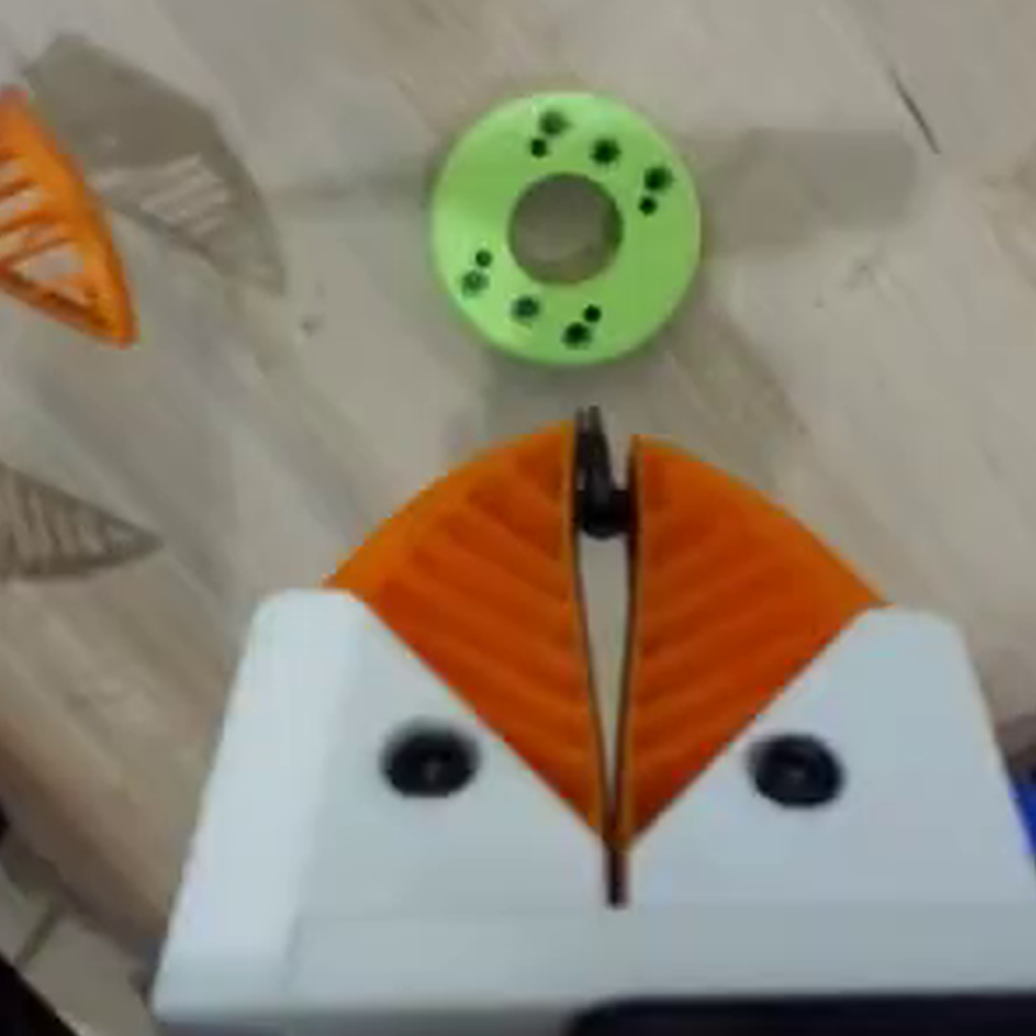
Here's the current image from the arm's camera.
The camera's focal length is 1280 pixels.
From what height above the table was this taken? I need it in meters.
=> 0.439
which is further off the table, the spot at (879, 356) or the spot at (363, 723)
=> spot at (363, 723)
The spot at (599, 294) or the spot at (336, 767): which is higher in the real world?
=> spot at (336, 767)
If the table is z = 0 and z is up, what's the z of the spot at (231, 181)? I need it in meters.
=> 0.000
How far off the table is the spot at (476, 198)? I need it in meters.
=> 0.017
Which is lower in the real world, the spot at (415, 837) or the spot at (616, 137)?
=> spot at (616, 137)
